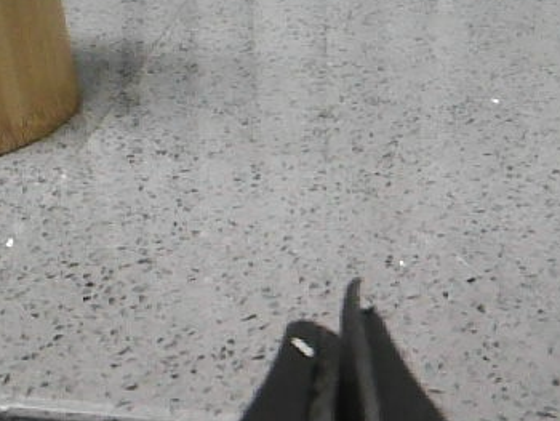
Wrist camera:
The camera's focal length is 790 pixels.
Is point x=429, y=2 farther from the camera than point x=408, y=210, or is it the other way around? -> point x=429, y=2
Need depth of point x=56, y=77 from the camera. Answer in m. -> 0.287 meters
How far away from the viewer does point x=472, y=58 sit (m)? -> 0.336 meters
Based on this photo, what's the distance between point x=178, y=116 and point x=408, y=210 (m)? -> 0.103 meters
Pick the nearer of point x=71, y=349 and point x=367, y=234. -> point x=71, y=349
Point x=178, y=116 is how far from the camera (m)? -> 0.301 meters
